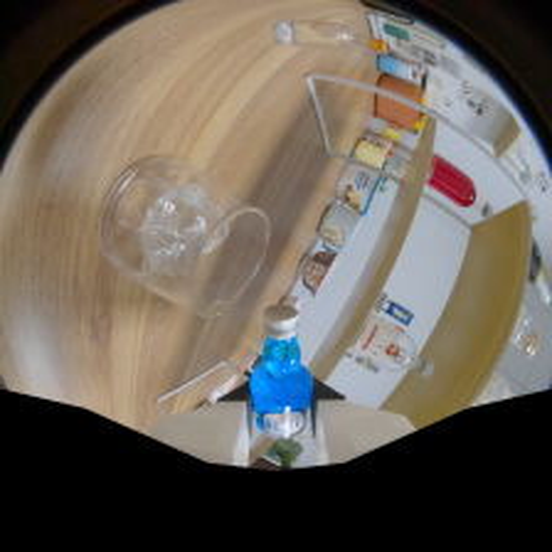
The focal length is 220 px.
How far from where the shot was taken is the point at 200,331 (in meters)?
0.277

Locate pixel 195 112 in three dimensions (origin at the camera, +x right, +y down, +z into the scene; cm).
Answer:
(-5.5, -11.4, 10.6)

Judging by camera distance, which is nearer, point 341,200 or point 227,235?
point 227,235

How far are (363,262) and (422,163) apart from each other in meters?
1.864

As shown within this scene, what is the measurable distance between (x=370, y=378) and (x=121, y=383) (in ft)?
7.181

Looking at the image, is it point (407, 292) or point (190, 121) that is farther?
point (407, 292)

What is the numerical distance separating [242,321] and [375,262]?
0.989ft

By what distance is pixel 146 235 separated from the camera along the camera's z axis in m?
0.084

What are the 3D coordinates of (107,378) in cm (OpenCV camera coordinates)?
(-16.2, 9.7, 13.8)

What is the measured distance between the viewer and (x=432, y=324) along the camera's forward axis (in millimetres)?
1640

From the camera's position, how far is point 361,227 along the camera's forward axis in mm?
1874

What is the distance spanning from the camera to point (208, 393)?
1.455ft

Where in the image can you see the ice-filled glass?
(186, 235)

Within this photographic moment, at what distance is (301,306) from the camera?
80.82 inches

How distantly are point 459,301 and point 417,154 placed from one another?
233mm

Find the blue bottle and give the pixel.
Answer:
[282,385]

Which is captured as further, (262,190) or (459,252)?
(459,252)

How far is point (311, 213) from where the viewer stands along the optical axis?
1.515ft

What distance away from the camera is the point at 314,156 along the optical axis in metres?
0.317
